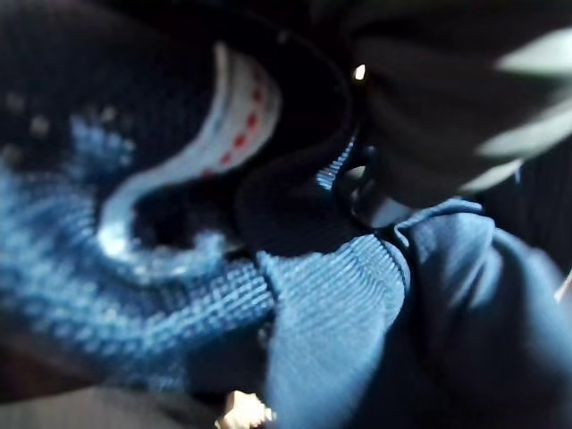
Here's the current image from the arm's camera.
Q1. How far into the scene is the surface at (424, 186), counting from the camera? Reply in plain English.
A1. About 3.2 inches from the camera.

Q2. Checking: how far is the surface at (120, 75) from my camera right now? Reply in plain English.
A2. About 2.9 inches from the camera.

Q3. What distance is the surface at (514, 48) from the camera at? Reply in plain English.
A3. Its depth is about 1.7 inches.

